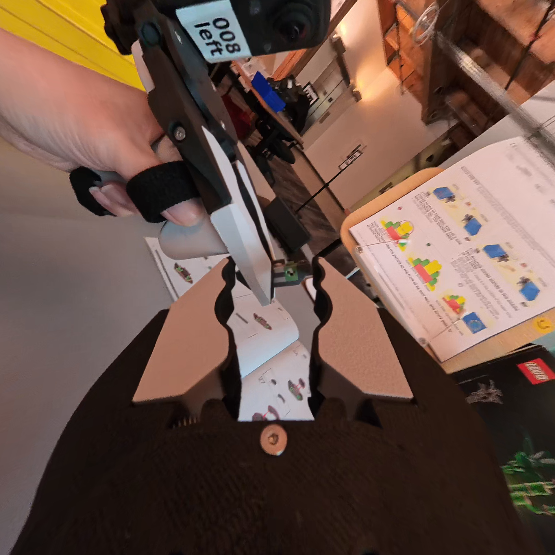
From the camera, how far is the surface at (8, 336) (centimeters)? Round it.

15

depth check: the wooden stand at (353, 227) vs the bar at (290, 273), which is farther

wooden stand

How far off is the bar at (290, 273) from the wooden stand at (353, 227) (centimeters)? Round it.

35

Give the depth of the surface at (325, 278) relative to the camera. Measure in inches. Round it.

4

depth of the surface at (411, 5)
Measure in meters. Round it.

3.91

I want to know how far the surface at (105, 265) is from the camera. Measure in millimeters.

220

